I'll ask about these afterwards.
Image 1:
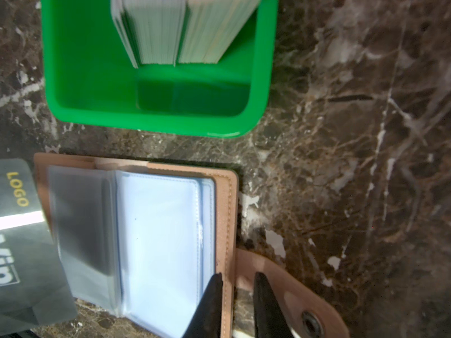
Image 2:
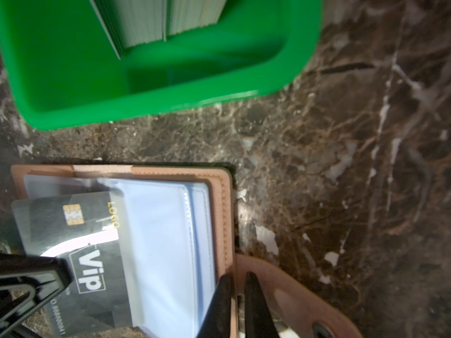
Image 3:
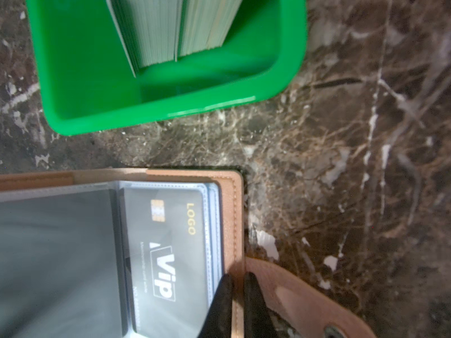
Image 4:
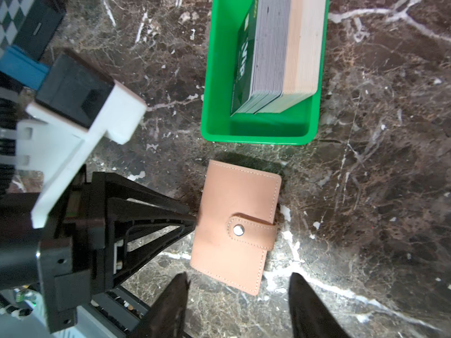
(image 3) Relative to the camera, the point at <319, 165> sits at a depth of 3.1 inches.
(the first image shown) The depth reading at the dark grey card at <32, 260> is 3.9 inches.
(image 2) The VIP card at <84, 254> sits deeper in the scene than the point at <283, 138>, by 1.3 inches.
